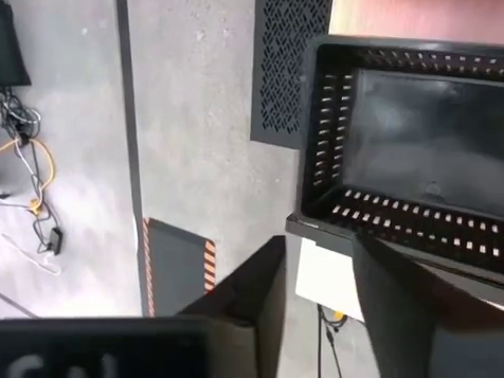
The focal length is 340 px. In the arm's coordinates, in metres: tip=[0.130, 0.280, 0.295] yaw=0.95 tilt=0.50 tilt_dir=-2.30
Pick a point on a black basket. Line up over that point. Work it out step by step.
Black basket: at (461, 159)
Where the gripper would land: (409, 160)
Error right in the image ≈ 0.032 m
Error up in the image ≈ 0.003 m
Image right, in the arm's axes = (cos(yaw), sin(yaw)) = (cos(0.95), sin(0.95)) = (0.582, 0.813)
Image up, in the arm's axes = (-sin(yaw), cos(yaw)) = (-0.813, 0.582)
Move = error right · image right + error up · image up = 0.032 · (0.582, 0.813) + 0.003 · (-0.813, 0.582) = (0.016, 0.028) m
Goal = tip + move = (0.130, 0.280) + (0.016, 0.028) = (0.146, 0.308) m
Distance to move = √(0.016² + 0.028²) = 0.032 m
Already lined up (within 0.02 m)? 0.032 ≥ 0.02, so no
